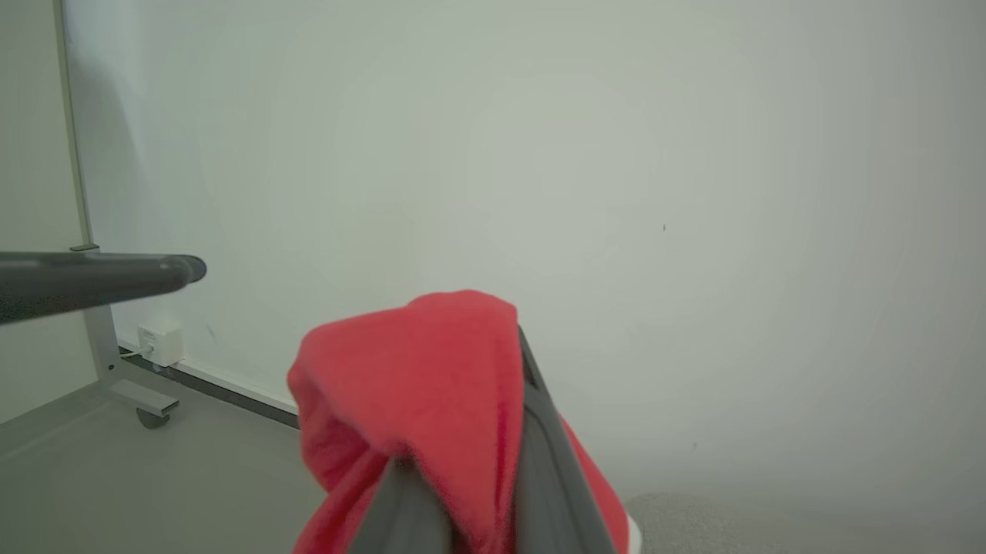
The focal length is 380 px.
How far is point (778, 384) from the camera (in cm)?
55.3
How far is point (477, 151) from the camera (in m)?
0.582
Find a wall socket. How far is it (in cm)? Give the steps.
Location: (157, 342)
Edge pixels: (160, 319), (160, 365)
Apparent size = 365 − 319 = 46 px
Real size ≈ 11.1 cm
Depth = focal length × real size ÷ apparent size = 380 × 11.1 ÷ 46 = 91.7 cm
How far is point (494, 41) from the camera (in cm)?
53.0
